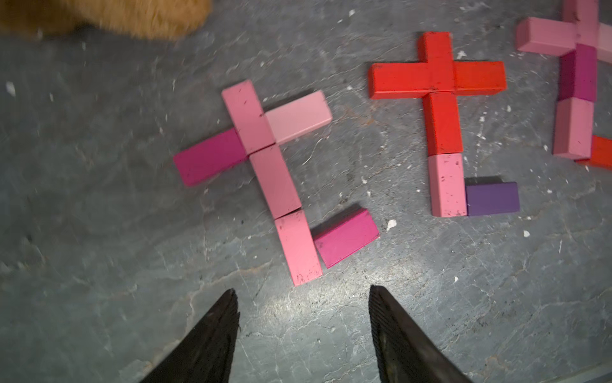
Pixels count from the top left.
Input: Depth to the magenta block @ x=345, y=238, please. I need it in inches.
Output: Roughly 8 inches.
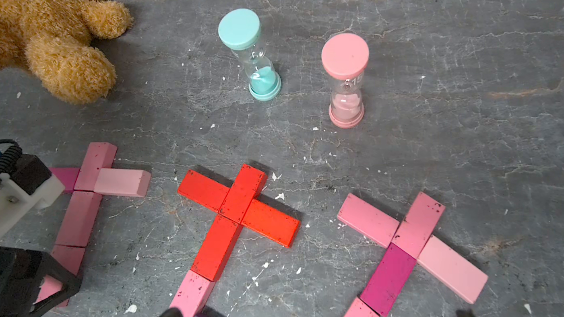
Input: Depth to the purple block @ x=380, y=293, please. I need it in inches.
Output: Roughly 10 inches.
